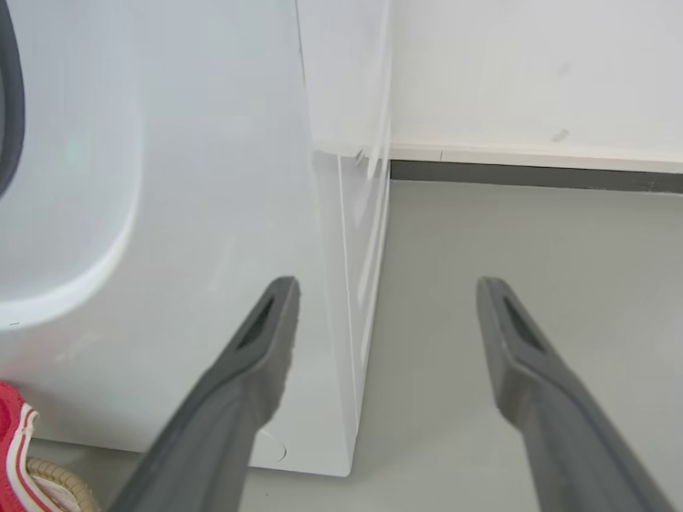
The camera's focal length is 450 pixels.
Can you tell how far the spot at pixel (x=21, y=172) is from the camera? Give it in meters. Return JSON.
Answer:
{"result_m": 0.27}
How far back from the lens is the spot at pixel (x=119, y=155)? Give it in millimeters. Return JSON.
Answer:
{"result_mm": 240}
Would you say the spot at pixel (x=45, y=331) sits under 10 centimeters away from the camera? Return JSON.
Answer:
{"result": false}
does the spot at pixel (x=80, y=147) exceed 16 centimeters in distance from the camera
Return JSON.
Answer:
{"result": true}
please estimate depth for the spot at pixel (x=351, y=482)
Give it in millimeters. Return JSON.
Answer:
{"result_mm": 476}
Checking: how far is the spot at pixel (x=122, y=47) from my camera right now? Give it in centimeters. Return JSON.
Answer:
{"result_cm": 19}
